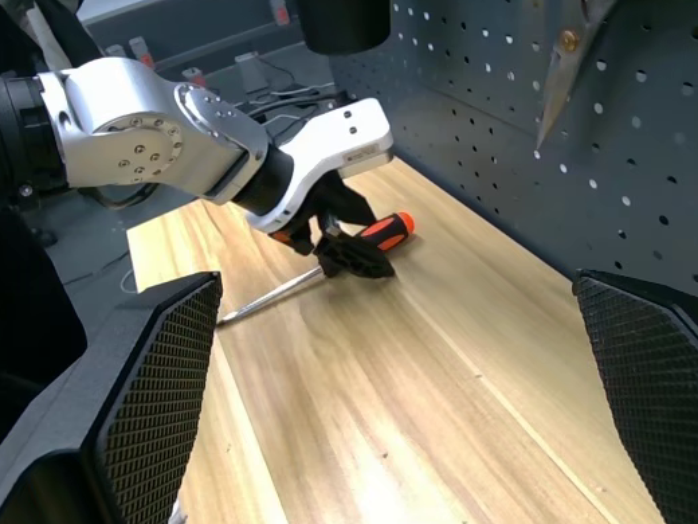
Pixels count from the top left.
(1) Estimate how far from the lens the surface at (282, 311) is. (Unit: cm)
Solution: roughly 43.4 centimeters
(2) distance camera the surface at (302, 165)
(Unit: cm)
Solution: roughly 35.0 centimeters
(3) dist the surface at (282, 311) to the surface at (557, 229), in cm?
Solution: roughly 21.9 centimeters
(4) What's the distance to the surface at (432, 39) from the camera position, in cm?
Solution: roughly 41.0 centimeters
(5) How far is the surface at (616, 323) from me, looking through this camera, in cm?
Solution: roughly 9.0 centimeters
(6) What depth would a depth sensor at the camera report for the surface at (557, 229), in cm?
Solution: roughly 37.1 centimeters
